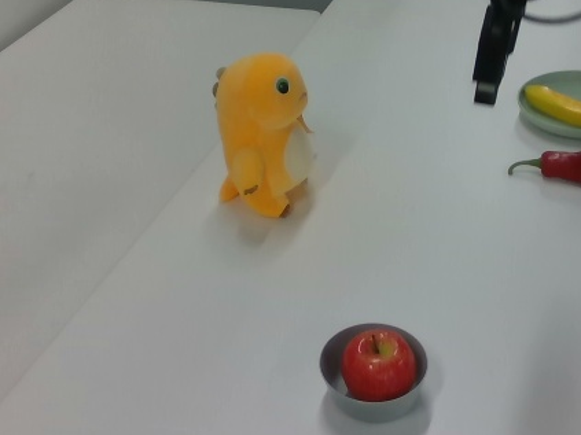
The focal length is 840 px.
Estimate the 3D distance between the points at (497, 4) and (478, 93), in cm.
9.6
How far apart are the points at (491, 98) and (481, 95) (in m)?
0.01
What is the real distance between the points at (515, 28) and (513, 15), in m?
0.02
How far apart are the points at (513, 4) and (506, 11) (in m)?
0.009
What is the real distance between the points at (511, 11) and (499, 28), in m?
0.02
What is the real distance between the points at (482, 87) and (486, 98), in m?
0.01
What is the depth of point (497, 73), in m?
0.79
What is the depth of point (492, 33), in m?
0.77
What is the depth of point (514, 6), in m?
0.78
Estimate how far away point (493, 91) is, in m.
0.84
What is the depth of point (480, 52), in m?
0.79
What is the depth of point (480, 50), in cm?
78.6
